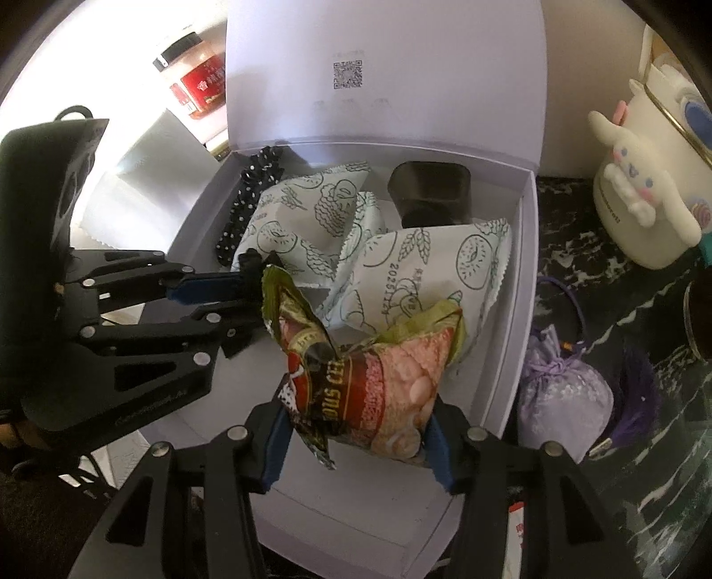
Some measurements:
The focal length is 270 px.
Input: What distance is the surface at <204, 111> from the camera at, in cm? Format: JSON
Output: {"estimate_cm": 21.6}
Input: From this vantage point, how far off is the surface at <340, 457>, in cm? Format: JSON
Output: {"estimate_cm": 14.6}
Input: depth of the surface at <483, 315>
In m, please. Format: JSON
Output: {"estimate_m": 0.119}
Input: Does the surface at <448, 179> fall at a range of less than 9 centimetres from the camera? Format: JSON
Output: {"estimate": false}
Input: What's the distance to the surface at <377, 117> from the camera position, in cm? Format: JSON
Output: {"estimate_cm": 13.2}
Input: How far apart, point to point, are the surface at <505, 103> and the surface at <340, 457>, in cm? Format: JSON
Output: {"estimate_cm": 21.9}
